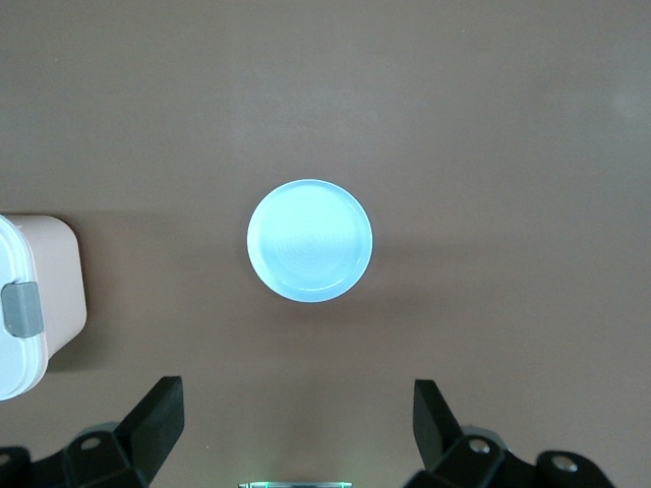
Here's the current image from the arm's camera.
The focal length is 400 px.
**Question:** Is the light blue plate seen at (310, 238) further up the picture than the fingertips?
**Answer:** Yep.

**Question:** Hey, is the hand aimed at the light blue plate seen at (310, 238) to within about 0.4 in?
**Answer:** nope

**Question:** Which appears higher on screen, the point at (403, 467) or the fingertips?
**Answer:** The fingertips.

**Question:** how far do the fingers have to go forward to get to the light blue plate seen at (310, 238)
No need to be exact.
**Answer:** 0.44 m.

